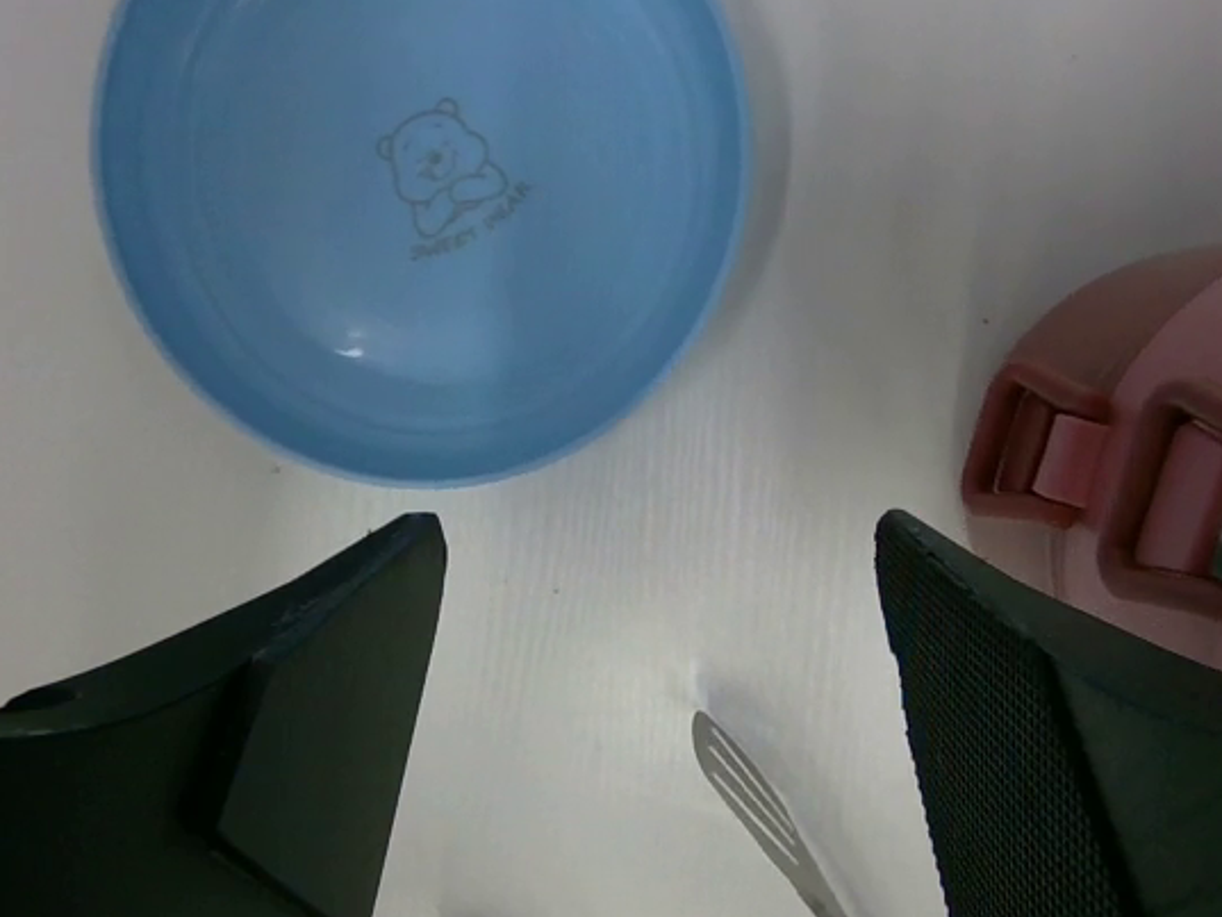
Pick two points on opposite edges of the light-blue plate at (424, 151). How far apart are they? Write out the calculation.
Real size ≈ 19.8 cm
Edges: (98, 178), (747, 178)
Apparent size = 747 − 98 = 649 px
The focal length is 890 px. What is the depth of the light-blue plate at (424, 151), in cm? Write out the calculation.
Depth = focal length × real size / apparent size = 890 × 19.8 / 649 = 27.2 cm
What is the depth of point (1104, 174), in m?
0.28
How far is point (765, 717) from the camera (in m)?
0.30
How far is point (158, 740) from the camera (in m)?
0.07
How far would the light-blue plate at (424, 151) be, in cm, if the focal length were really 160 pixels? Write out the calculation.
Depth = focal length × real size / apparent size = 160 × 19.8 / 649 = 4.9 cm
